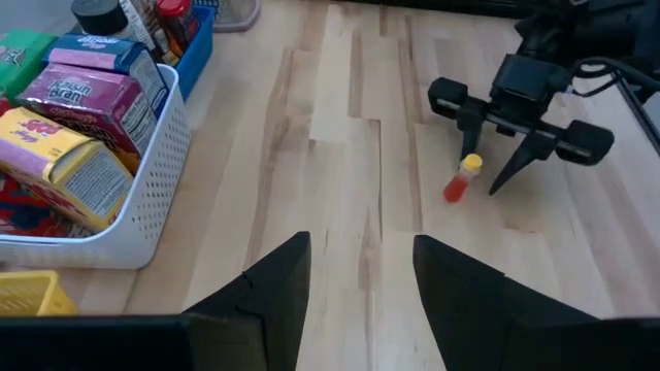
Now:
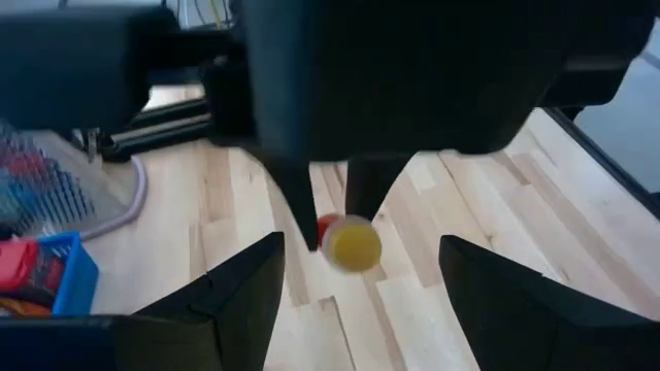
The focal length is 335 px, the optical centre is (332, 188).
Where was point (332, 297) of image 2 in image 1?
[379, 120]
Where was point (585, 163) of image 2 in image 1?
[621, 110]
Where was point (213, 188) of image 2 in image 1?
[310, 30]
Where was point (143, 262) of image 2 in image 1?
[245, 57]
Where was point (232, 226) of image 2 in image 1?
[317, 57]
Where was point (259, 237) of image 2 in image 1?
[335, 70]
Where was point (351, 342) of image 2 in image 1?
[383, 148]
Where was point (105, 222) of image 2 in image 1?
[224, 23]
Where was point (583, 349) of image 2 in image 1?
on the gripper
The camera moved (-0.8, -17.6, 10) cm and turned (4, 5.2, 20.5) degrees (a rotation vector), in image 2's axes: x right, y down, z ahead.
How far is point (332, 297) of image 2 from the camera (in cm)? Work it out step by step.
Match in image 1: (379, 120)
Lens distortion: small
Corrected for the turn = (379, 120) rotated by (-4, -5.2, -20.5) degrees = (326, 137)
Shift in y = 137 - 297 = -160 px
Pixels from centre = 137 - 188 = -51 px
Depth = (focal length · move down - pixels from centre · move ahead) / shift = (335 · (-17.6) - (-51) · 10) / (-160) = (-5896 - (-510)) / (-160) = -5386 / (-160) = 33.7 cm
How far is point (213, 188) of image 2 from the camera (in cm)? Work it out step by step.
Match in image 1: (310, 30)
Lens distortion: small
Corrected for the turn = (310, 30) rotated by (-4, -5.2, -20.5) degrees = (231, 77)
Shift in y = 77 - 188 = -111 px
Pixels from centre = 77 - 188 = -111 px
Depth = (focal length · move down - pixels from centre · move ahead) / shift = (335 · (-17.6) - (-111) · 10) / (-111) = (-5896 - (-1110)) / (-111) = -4786 / (-111) = 43.1 cm
